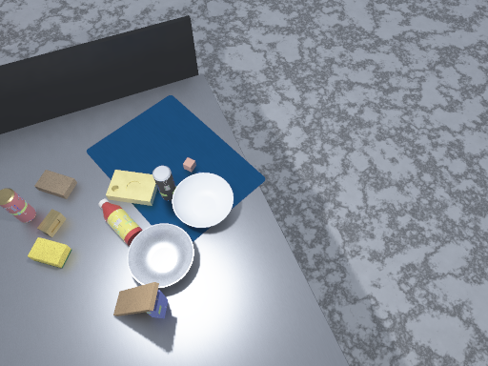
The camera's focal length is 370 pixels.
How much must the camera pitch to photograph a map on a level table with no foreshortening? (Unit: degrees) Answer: around 29 deg
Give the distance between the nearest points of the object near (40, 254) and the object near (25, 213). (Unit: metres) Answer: around 0.087 metres
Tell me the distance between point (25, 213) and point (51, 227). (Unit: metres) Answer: around 0.088 metres
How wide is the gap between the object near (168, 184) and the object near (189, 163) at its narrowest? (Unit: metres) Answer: around 0.075 metres
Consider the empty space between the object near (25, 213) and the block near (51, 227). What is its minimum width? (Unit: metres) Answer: around 0.057 metres
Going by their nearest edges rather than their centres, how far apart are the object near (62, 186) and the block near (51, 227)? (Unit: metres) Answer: around 0.054 metres
